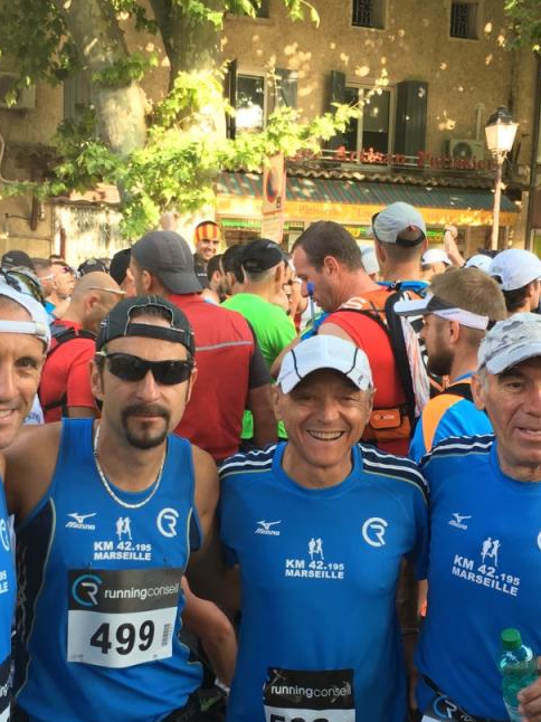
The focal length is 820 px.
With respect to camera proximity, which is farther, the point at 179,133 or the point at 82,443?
the point at 179,133

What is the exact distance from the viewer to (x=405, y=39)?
70.3 feet

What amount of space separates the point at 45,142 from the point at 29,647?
18.3 m

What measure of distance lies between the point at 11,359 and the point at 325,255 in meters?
2.61

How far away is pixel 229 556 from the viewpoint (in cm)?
247

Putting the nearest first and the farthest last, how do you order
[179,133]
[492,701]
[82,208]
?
1. [492,701]
2. [179,133]
3. [82,208]

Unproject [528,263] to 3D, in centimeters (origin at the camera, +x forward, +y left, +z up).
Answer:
(533, -165, 62)

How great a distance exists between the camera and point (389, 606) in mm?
2317

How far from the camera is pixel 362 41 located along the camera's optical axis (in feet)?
69.1

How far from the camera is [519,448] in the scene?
7.41 ft

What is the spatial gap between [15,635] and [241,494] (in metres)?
0.79

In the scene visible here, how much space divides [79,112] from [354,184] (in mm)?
7182

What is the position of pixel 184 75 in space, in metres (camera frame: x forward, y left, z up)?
(13.54, 1.38, 4.58)

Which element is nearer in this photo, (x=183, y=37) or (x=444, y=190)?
(x=183, y=37)

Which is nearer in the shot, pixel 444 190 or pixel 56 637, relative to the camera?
pixel 56 637

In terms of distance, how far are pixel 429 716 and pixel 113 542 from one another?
103 centimetres

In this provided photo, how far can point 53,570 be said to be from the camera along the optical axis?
220 cm

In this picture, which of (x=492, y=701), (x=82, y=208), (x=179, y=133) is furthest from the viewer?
(x=82, y=208)

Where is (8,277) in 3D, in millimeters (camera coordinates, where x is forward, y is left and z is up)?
(2156, 682, 215)

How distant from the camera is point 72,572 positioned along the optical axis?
2190 mm

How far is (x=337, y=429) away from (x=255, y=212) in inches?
700

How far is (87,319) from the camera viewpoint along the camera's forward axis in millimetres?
4730

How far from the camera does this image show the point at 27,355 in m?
2.06
